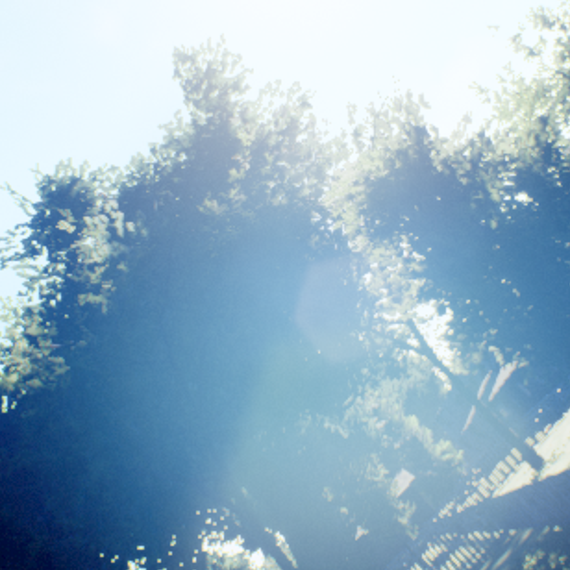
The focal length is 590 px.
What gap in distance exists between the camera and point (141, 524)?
26.5 meters

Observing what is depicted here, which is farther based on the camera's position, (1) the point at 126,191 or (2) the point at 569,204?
(1) the point at 126,191

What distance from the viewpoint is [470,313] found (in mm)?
9680

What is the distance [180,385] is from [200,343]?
1846 mm

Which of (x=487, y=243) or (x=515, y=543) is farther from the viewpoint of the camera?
(x=515, y=543)

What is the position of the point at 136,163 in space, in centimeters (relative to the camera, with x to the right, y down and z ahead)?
(-1095, -937, 4462)

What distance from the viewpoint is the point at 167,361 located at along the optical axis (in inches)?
961

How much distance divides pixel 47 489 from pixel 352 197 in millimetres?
29032

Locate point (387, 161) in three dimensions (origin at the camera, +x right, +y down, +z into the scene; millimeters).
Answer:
(1857, -2237, 10221)

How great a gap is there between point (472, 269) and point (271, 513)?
34547 millimetres

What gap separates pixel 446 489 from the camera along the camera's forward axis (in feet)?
215

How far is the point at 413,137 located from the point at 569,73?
140ft

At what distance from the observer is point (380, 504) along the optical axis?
3786 centimetres

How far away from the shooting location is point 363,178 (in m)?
10.2

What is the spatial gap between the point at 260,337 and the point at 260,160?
15.6 meters

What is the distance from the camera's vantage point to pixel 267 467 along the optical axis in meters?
41.7

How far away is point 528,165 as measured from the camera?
8225 mm

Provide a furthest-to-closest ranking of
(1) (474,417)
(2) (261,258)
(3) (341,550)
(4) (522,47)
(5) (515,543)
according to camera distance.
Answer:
1. (1) (474,417)
2. (4) (522,47)
3. (2) (261,258)
4. (3) (341,550)
5. (5) (515,543)

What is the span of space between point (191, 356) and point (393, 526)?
1990cm

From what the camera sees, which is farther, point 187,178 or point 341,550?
point 187,178

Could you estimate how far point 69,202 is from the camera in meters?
39.3

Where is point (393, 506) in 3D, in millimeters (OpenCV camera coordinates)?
(6800, 13165, 37384)

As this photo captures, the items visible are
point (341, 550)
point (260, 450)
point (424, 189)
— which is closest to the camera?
point (424, 189)
